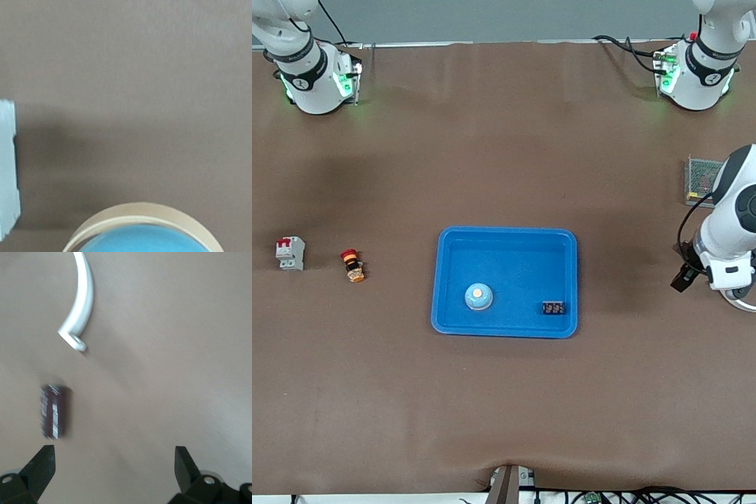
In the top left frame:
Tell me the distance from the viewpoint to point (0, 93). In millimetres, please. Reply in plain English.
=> Point (0, 93) sits about 295 mm away.
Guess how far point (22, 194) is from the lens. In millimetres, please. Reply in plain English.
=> Around 303 mm.
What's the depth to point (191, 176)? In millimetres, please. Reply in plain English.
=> Its depth is about 296 mm.
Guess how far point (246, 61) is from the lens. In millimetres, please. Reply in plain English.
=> It's 285 mm away.
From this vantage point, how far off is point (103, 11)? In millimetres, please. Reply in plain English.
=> 286 mm or so.
